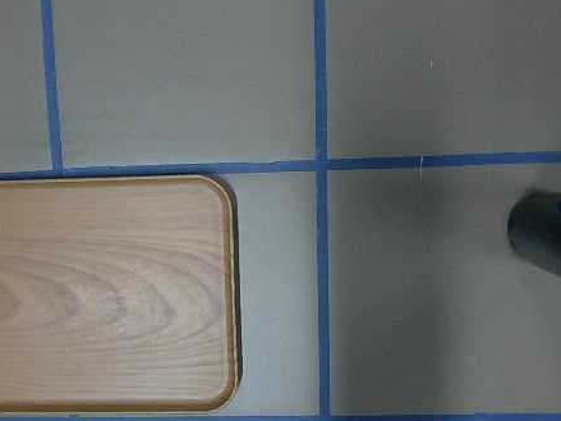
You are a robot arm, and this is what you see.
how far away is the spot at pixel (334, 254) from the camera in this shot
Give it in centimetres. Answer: 54.2
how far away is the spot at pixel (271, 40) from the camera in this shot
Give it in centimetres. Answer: 52.6
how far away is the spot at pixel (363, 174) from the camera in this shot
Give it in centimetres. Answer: 53.6
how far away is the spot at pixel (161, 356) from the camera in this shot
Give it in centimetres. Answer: 54.8
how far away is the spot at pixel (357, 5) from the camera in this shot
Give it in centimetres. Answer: 52.4
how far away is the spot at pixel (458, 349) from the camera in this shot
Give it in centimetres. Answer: 55.0
